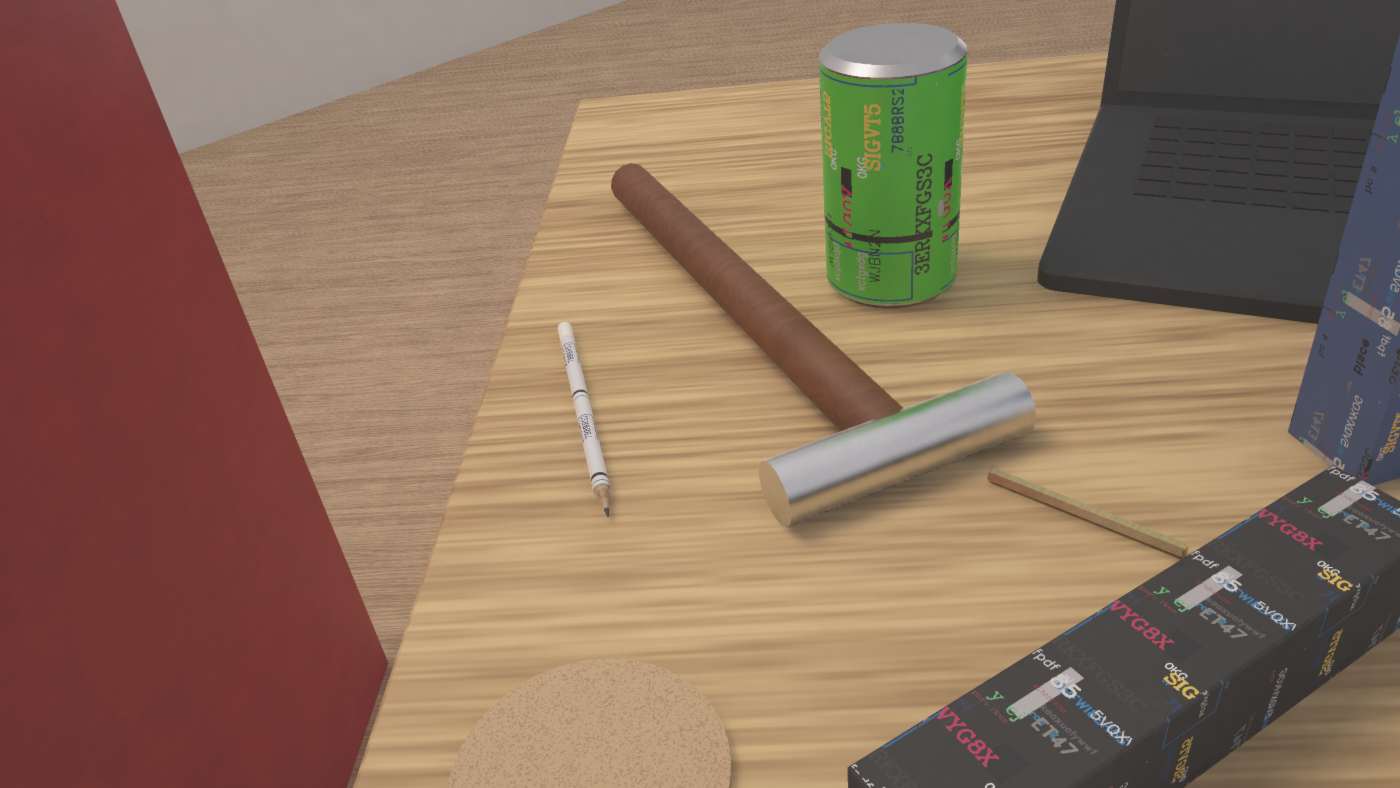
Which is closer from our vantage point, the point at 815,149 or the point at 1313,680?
the point at 1313,680

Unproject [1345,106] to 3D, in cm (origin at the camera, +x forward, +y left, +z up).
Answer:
(61.7, -37.8, 16.8)

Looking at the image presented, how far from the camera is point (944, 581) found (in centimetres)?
37.2

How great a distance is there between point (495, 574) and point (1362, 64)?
56.6cm

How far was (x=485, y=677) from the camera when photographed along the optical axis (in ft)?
1.175

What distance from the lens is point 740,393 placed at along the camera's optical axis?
477 mm

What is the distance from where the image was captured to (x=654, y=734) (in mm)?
328

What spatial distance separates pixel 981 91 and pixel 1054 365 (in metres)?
0.340

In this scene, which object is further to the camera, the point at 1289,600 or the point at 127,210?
the point at 127,210

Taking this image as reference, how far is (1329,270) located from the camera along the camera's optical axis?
48.8 centimetres

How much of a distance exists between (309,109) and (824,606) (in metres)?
2.848

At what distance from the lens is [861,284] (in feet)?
1.692

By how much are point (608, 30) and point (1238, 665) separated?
123.69 inches

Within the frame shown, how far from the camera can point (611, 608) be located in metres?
0.378

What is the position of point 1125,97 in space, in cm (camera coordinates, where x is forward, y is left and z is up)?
(66.5, -26.8, 18.7)

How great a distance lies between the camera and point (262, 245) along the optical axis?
85.97 inches
